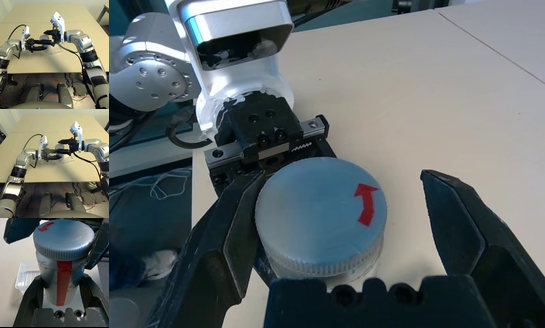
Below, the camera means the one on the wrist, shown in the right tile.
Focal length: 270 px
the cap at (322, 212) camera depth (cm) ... 10
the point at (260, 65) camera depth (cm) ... 17
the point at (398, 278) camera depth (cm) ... 28
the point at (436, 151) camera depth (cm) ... 39
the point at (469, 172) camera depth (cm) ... 36
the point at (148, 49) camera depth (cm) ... 20
